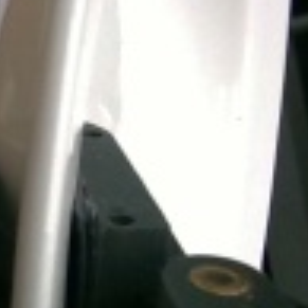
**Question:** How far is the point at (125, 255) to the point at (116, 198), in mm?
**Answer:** About 8 mm

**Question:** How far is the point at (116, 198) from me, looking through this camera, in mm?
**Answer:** About 84 mm

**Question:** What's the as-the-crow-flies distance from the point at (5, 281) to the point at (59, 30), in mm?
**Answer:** About 30 mm

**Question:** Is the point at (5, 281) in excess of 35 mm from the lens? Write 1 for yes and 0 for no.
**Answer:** 1

